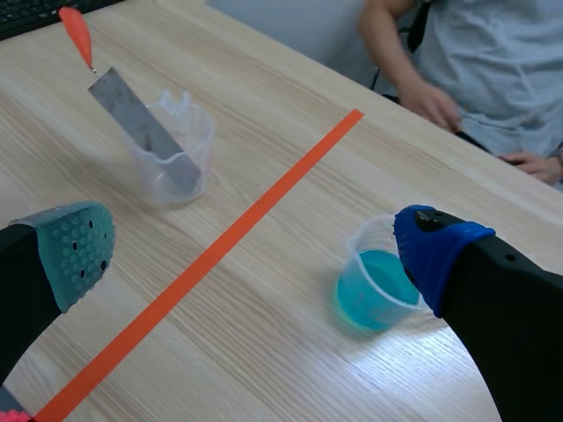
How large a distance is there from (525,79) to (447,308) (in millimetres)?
800

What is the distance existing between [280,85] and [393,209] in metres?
0.277

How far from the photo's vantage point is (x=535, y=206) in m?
0.486

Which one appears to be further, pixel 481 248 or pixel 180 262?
pixel 180 262

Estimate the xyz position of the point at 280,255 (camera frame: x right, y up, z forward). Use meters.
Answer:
(-0.007, -0.052, 0.390)

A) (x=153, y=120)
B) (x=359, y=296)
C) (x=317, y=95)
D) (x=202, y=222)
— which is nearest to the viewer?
(x=359, y=296)

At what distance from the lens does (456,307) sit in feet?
0.288

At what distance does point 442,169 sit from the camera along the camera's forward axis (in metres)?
0.503

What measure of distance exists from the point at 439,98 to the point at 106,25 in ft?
2.099

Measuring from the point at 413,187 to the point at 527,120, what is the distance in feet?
1.469

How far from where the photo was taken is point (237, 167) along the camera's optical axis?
0.454 meters

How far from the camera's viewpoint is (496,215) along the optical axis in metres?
0.466

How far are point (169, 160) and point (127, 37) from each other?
0.382m

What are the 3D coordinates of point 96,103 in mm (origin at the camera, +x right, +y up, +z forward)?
(-271, 151, 486)

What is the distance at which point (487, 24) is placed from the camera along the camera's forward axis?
2.287 feet

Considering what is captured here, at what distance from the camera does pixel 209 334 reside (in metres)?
0.331

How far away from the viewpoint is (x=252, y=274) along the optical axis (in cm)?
37.2

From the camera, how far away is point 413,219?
103 mm

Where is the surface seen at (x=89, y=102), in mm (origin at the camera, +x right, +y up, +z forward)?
(-281, 153, 486)

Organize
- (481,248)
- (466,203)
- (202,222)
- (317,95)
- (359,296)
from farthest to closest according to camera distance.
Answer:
(317,95), (466,203), (202,222), (359,296), (481,248)

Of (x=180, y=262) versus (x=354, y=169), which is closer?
(x=180, y=262)

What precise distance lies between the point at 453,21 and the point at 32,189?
83.5cm

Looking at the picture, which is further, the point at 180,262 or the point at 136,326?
the point at 180,262
